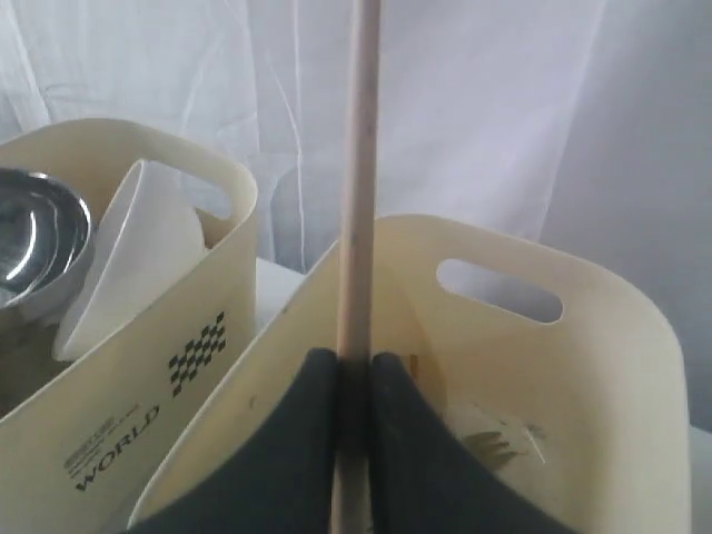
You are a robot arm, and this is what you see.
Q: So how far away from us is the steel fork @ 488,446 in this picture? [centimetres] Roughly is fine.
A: That's 38 cm.
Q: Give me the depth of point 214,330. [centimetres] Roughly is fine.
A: Depth: 34 cm.
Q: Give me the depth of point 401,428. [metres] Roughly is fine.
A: 0.08 m from the camera.
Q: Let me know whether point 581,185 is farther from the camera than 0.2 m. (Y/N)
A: Y
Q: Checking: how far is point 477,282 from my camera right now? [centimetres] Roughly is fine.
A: It's 49 cm away.
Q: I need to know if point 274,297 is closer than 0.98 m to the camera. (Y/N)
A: Y
